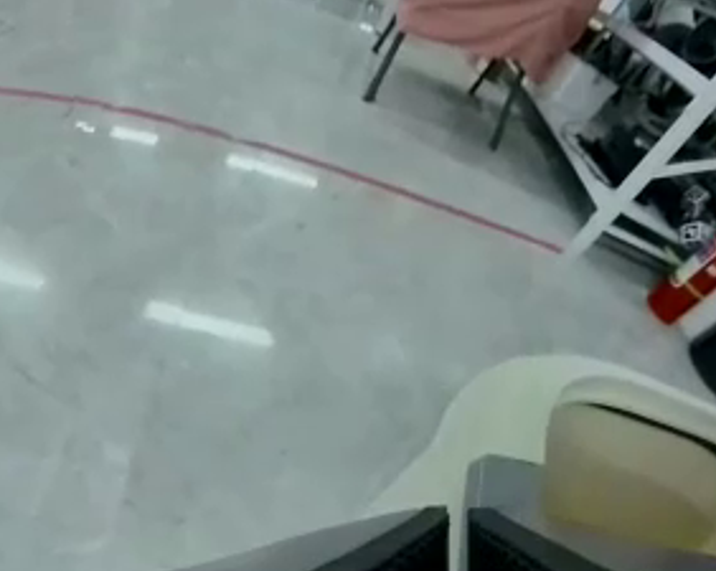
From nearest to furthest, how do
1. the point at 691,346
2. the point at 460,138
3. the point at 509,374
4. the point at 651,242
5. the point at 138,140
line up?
the point at 509,374, the point at 138,140, the point at 691,346, the point at 651,242, the point at 460,138

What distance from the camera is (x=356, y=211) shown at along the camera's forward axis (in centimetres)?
82.6

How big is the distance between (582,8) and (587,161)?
50.4 cm

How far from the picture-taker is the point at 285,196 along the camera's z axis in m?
0.794

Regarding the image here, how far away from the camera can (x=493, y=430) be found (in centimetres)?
12.5

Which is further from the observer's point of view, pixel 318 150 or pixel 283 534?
pixel 318 150

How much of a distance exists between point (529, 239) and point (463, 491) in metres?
0.976

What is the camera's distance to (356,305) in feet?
2.168

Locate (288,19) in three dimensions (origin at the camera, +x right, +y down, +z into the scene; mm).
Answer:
(-345, -1160, 1562)

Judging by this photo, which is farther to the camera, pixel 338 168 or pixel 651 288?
pixel 651 288

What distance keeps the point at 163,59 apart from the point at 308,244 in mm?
821

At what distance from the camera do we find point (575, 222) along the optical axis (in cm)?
114.8

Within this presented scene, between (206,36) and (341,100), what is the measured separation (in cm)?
55.3

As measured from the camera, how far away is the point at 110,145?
75.1cm

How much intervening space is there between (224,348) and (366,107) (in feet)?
3.029

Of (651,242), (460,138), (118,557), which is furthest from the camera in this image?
(460,138)

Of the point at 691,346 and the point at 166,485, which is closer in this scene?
the point at 166,485

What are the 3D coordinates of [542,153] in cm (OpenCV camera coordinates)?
(74.5, -57.3, 145.5)

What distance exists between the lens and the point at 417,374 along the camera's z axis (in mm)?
600

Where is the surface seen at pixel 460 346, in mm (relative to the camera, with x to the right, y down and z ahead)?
(182, 109, 663)

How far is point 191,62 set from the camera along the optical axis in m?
1.068

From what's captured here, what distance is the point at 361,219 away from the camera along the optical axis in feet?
2.669

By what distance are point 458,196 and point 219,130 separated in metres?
0.608
